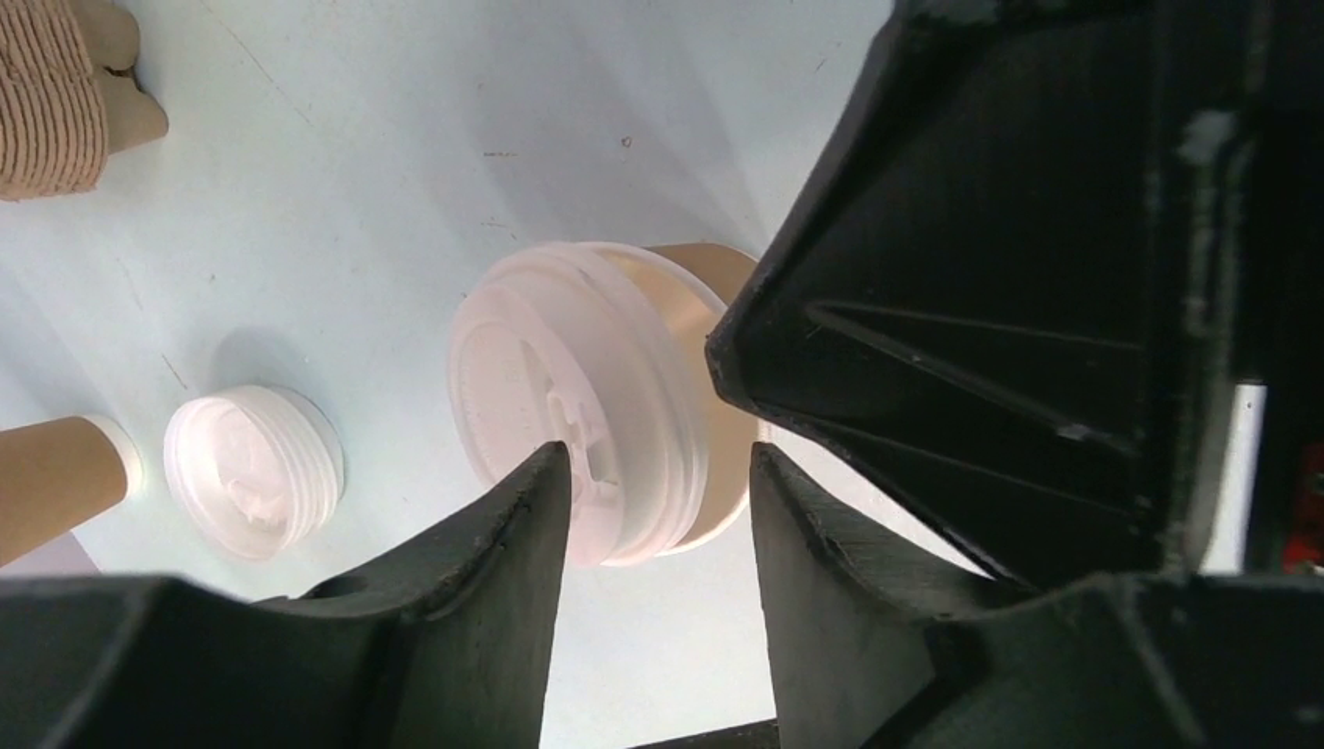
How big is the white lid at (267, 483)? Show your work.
Physical size ~ 8.6 cm
Endpoints: (209, 397), (302, 536)
Size in the image = sqrt((302 - 209)**2 + (536 - 397)**2) = 167 px
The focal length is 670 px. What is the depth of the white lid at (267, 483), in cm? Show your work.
Depth = focal length * physical size / size in the image = 670 * 8.6 / 167 = 34.5 cm
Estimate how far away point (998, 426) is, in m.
0.081
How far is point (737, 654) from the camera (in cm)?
30.8
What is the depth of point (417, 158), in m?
0.289
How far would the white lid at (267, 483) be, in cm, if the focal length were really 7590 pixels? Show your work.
Depth = focal length * physical size / size in the image = 7590 * 8.6 / 167 = 390.9 cm
